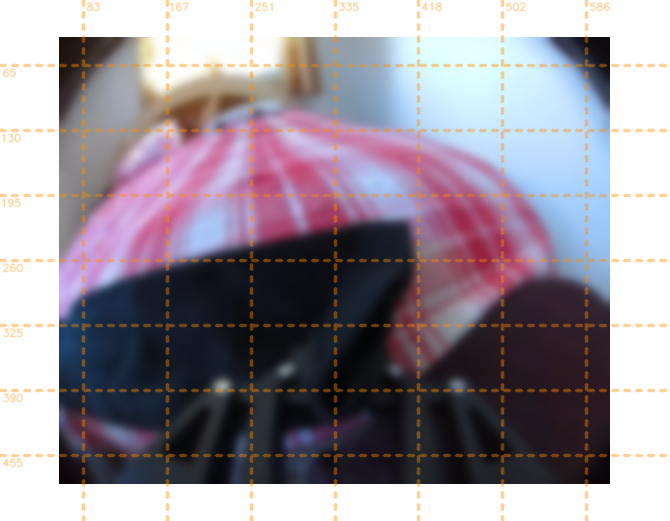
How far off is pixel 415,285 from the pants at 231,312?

13.1 cm

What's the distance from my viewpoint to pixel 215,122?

97.2 cm

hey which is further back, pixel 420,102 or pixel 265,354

Pixel 420,102

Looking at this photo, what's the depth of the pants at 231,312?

12.5 cm

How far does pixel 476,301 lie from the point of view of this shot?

13.4 cm

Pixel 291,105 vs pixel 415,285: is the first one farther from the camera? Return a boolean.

True

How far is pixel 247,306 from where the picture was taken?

12.8 cm

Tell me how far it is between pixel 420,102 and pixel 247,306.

161.8 cm

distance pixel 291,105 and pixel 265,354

187.5 cm

